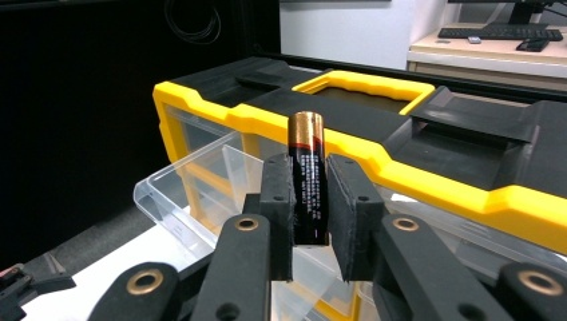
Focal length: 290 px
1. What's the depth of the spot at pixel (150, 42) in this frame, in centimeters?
122.6
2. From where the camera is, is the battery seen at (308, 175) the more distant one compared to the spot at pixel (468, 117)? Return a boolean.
false
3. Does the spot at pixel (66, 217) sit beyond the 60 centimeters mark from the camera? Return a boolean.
true
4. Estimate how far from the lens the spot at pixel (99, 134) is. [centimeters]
121.2
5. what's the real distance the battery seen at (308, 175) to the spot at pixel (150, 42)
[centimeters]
135.5
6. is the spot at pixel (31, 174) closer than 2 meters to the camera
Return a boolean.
true
